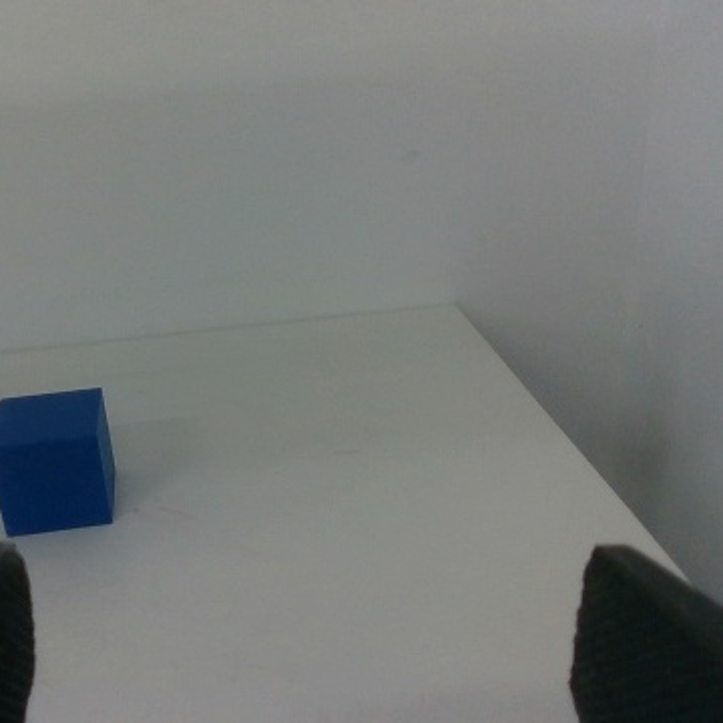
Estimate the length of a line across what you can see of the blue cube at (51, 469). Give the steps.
True size ≈ 6.9 cm
Opposite edges: (42, 394), (59, 529)
Size in the image = √((59 − 42)² + (529 − 394)²) = 136 px
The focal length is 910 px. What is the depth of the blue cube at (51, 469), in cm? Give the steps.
Depth = focal length × true size / size in the image = 910 × 6.9 / 136 = 46.2 cm
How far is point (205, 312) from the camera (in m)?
0.667
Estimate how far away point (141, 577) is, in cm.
41.2
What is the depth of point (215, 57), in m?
0.589
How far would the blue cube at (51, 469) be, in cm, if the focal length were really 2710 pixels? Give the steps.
Depth = focal length × true size / size in the image = 2710 × 6.9 / 136 = 137.5 cm
